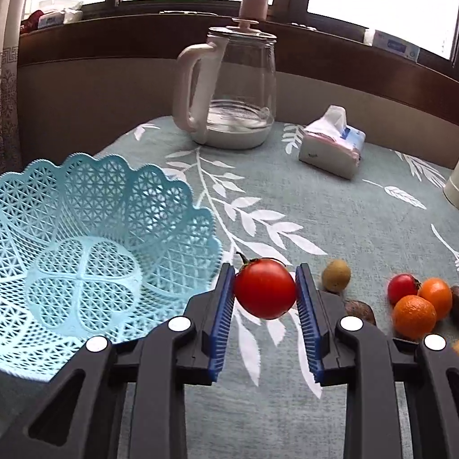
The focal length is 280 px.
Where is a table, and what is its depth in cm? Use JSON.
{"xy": [356, 214], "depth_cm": 33.2}
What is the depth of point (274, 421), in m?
0.13
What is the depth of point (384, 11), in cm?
61.2
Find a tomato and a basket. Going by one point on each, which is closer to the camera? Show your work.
Tomato: pixel (265, 289), depth ≈ 10.9 cm
Basket: pixel (55, 268), depth ≈ 17.3 cm
Depths: 10.9 < 17.3
Closer: tomato
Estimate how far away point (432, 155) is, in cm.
65.5
